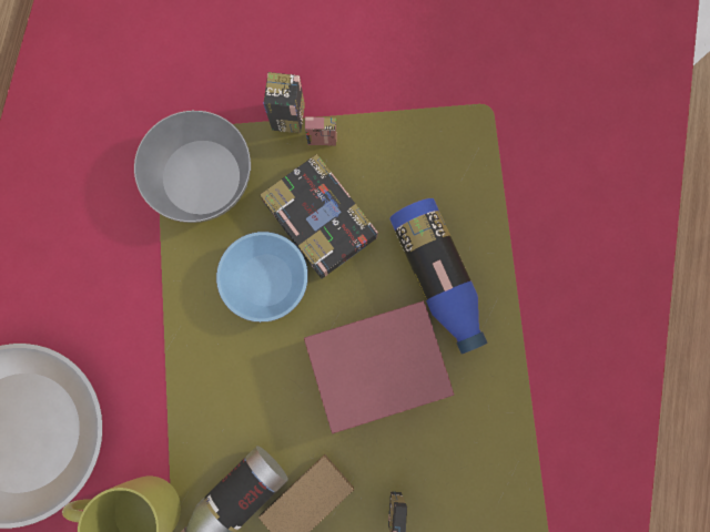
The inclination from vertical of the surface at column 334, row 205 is 90°.
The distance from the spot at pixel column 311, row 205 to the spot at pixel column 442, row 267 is 6.1 in.
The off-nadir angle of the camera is 9°.
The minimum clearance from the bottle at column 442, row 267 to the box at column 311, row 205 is 0.7 in.
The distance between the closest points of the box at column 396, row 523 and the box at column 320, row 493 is 1.5 in.
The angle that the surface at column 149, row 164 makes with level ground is 65°.
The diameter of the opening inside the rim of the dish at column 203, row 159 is 4.8 in.
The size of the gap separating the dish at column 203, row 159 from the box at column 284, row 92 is 1.4 in.
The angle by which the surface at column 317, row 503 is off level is 0°.
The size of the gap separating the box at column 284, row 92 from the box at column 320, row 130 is 0.3 in.
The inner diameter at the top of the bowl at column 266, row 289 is 3.5 in.
